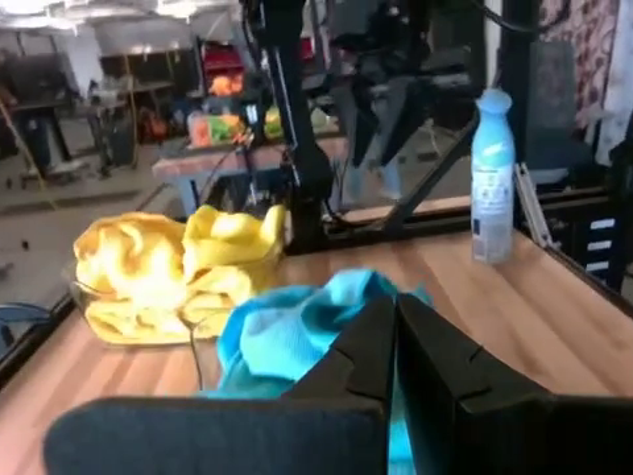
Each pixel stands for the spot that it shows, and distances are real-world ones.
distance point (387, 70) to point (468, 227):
431 mm
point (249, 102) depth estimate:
1637 mm
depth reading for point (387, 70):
392 mm
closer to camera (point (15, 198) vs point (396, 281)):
point (396, 281)
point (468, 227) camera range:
745 mm
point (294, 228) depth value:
750 mm
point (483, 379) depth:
61 mm
